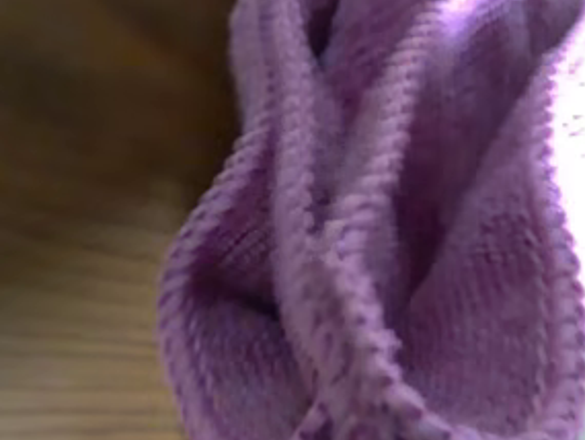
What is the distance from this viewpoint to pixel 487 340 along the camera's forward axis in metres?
0.08

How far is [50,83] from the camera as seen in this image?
106mm

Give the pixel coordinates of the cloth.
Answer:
(405, 214)

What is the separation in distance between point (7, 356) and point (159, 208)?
1.36 inches

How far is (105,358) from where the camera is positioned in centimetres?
12.6

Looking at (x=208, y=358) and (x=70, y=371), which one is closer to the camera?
(x=208, y=358)

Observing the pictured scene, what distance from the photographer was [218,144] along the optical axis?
0.432ft

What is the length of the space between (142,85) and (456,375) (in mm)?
72

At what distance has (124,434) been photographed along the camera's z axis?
0.13 m

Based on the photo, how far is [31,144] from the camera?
10.7 cm

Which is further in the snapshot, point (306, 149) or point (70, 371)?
point (70, 371)

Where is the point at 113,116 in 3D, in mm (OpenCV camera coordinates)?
(-30, -18, 115)

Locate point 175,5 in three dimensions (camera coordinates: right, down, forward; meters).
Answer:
(-0.020, -0.038, 0.117)

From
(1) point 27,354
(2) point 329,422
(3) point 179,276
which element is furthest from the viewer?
(1) point 27,354

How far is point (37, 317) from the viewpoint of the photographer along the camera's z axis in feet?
0.38

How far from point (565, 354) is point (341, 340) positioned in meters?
0.03

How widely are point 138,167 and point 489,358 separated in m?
0.07

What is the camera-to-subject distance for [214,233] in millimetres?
94
